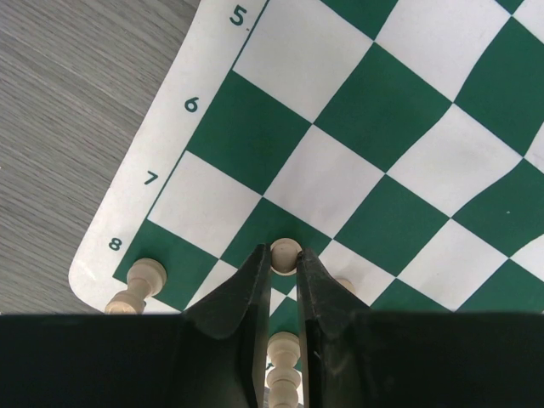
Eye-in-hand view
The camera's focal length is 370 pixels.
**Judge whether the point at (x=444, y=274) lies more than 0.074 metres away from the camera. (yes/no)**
Yes.

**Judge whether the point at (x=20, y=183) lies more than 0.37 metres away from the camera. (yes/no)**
No.

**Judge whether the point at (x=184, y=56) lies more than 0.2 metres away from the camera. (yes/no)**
No.

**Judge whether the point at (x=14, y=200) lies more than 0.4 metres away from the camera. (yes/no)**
No.

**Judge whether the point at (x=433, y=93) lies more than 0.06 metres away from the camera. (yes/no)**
Yes.

